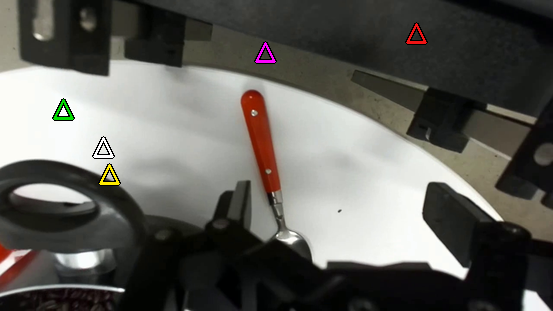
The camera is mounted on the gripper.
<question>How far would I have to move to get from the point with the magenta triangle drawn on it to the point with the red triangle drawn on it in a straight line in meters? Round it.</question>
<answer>0.92</answer>
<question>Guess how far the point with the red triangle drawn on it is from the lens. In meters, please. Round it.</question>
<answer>0.14</answer>
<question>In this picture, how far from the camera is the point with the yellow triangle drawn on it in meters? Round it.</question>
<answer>0.26</answer>
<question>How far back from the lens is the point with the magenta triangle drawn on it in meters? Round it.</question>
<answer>1.02</answer>
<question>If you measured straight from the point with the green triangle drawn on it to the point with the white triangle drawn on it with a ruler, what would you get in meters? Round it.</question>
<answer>0.04</answer>
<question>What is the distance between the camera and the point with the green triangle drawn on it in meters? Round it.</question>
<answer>0.24</answer>
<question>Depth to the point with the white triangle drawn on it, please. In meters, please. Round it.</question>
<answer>0.25</answer>
